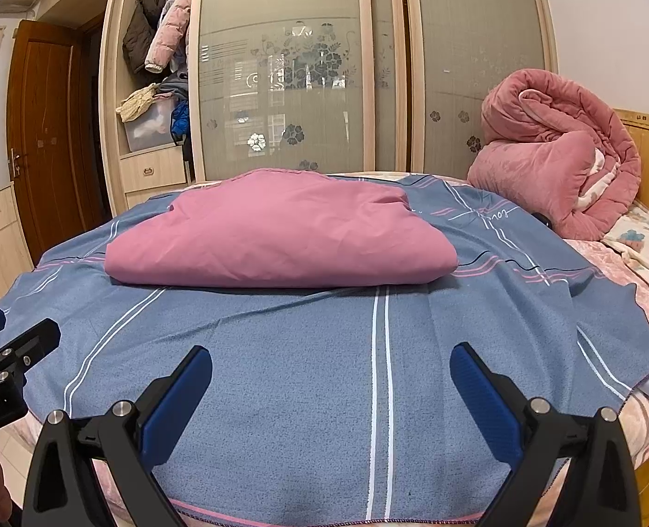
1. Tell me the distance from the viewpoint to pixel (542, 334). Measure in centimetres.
23.1 centimetres.
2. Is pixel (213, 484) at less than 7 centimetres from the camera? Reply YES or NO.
NO.
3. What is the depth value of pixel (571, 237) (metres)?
0.510 metres.
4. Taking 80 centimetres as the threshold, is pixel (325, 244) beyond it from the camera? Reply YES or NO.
NO.
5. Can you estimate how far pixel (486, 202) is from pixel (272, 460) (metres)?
0.785 metres.
